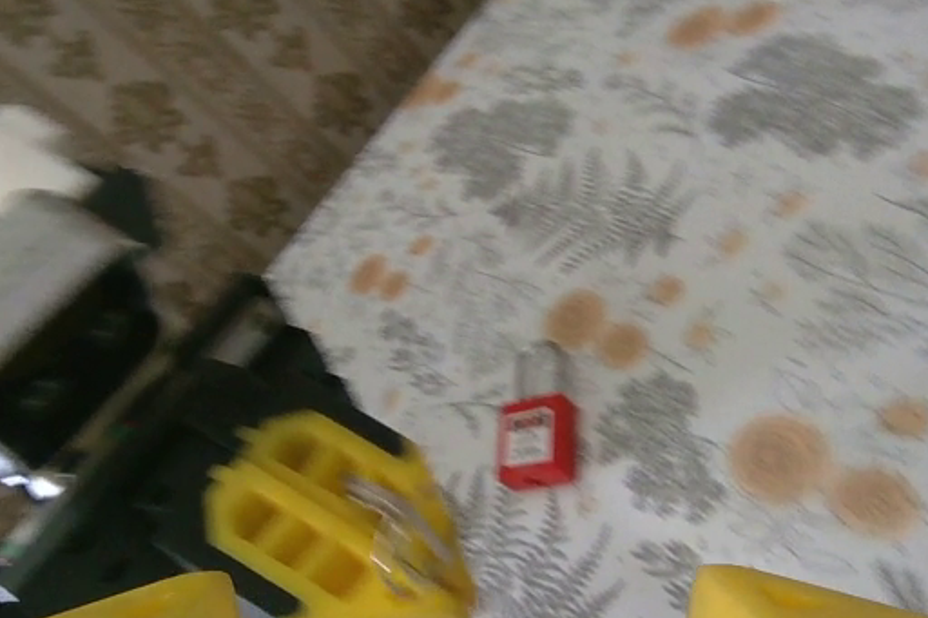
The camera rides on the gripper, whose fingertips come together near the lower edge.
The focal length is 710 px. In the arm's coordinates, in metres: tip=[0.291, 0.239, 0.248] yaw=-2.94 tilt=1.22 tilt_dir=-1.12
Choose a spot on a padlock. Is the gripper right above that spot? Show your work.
Padlock: at (535, 439)
Spot straight below the gripper: below the picture
Offset right in the picture: about -0.093 m
Offset up in the picture: about 0.164 m
Picture right, in the arm's axes = (cos(yaw), sin(yaw)) = (cos(-2.94), sin(-2.94)) = (-0.980, -0.200)
Picture up, in the arm's axes = (-sin(yaw), cos(yaw)) = (0.200, -0.980)
Move = offset right * picture right + offset up * picture up = -0.093 * (-0.980, -0.200) + 0.164 * (0.200, -0.980) = (0.124, -0.142) m
Target = tip + move = (0.291, 0.239) + (0.124, -0.142) = (0.415, 0.097) m
Length of the move = sqrt(0.124^2 + (-0.142)^2) = 0.189 m
Lined up (within 0.02 m)? 0.189 >= 0.02, so no
